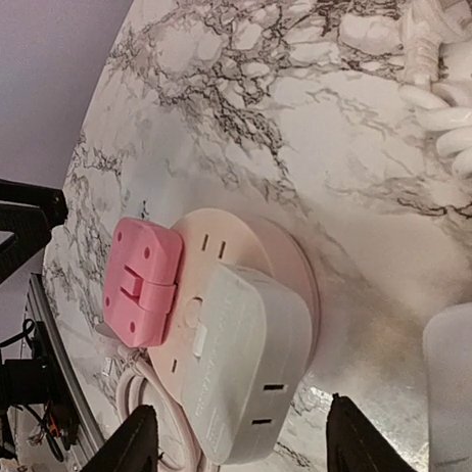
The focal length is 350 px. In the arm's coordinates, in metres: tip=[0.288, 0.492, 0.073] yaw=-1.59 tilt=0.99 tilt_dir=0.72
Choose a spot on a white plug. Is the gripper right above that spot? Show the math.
White plug: at (246, 367)
Where the gripper would land: (243, 419)
Gap right in the image ≈ 0.002 m
Gap up in the image ≈ 0.017 m
Image right, in the arm's axes = (cos(yaw), sin(yaw)) = (cos(-1.59), sin(-1.59)) = (-0.019, -1.000)
Image up, in the arm's axes = (-sin(yaw), cos(yaw)) = (1.000, -0.019)
Move = gap right × image right + gap up × image up = 0.002 × (-0.019, -1.000) + 0.017 × (1.000, -0.019) = (0.017, -0.002) m
Goal = tip + move = (0.288, 0.492) + (0.017, -0.002) = (0.305, 0.490) m
Distance to move = √(0.017² + (-0.002)²) = 0.017 m
Lined up (within 0.02 m)? 0.017 < 0.02, so yes
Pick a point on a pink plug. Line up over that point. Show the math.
Pink plug: at (146, 249)
Where the gripper would land: (243, 419)
Gap right in the image ≈ -0.079 m
Gap up in the image ≈ 0.065 m
Image right, in the arm's axes = (cos(yaw), sin(yaw)) = (cos(-1.59), sin(-1.59)) = (-0.019, -1.000)
Image up, in the arm's axes = (-sin(yaw), cos(yaw)) = (1.000, -0.019)
Move = gap right × image right + gap up × image up = -0.079 × (-0.019, -1.000) + 0.065 × (1.000, -0.019) = (0.067, 0.078) m
Goal = tip + move = (0.288, 0.492) + (0.067, 0.078) = (0.355, 0.570) m
Distance to move = √(0.067² + 0.078²) = 0.103 m
Lined up before the move (within 0.02 m)? 0.103 ≥ 0.02, so no
